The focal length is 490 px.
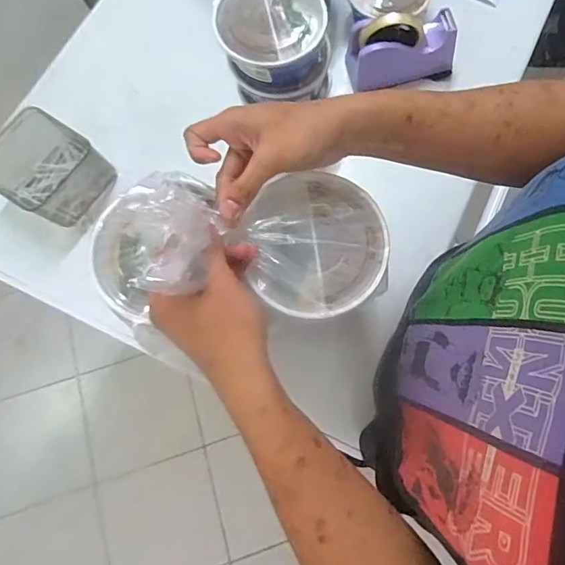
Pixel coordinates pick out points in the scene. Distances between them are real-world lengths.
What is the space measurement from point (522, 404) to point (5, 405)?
5.479ft

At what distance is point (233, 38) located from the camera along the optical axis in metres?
0.552

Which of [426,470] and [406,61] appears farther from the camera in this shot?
[406,61]

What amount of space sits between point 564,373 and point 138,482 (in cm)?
150.2

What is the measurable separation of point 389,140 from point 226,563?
139.4cm

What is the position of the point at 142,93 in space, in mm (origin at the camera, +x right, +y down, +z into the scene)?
(-215, -304, 805)

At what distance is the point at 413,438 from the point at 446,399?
7.8cm

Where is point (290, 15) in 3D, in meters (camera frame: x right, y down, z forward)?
(0.012, -0.315, 0.556)

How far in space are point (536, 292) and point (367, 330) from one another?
0.437 meters

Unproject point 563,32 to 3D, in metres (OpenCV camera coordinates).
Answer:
(0.960, -0.852, 1.459)

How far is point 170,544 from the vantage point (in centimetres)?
150.9

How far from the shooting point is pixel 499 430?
0.793ft

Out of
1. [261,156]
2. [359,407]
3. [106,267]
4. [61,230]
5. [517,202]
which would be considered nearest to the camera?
[517,202]

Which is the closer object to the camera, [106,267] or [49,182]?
[106,267]

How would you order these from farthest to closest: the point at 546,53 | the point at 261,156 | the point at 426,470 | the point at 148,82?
the point at 546,53
the point at 148,82
the point at 261,156
the point at 426,470

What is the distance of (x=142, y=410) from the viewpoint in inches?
61.27

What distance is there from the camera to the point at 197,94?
32.33 inches

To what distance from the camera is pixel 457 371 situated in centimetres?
31.1

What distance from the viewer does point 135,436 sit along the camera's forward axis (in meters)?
1.541

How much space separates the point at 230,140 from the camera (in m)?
0.410

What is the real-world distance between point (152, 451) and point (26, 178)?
1.010 m

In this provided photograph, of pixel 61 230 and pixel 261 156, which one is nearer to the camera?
pixel 261 156

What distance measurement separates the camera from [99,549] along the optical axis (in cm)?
151.4
